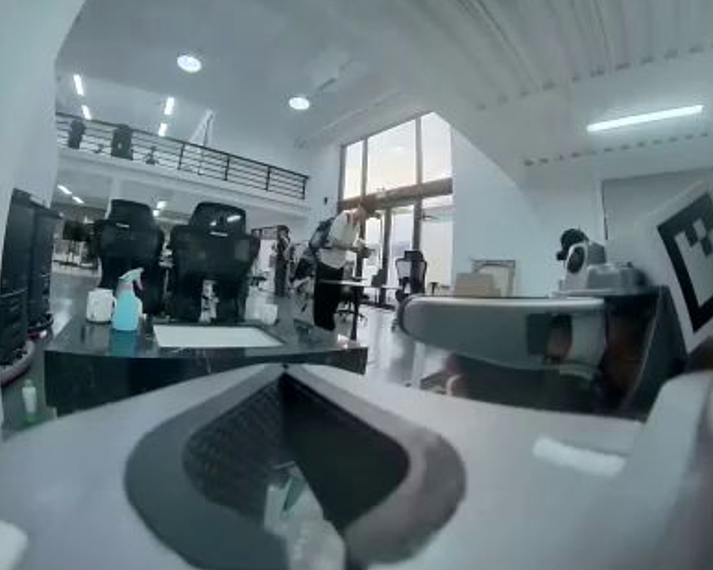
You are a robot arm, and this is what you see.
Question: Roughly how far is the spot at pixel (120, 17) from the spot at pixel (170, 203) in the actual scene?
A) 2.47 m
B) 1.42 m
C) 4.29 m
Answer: C) 4.29 m

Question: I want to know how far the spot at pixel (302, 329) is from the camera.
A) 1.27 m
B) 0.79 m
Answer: A) 1.27 m

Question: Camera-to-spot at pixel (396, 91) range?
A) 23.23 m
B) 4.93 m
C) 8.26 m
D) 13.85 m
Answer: B) 4.93 m

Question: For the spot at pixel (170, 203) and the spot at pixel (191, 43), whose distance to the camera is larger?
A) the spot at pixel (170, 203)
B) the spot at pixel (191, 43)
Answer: A) the spot at pixel (170, 203)

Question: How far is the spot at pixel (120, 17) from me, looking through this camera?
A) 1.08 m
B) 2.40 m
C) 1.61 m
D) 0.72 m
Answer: B) 2.40 m

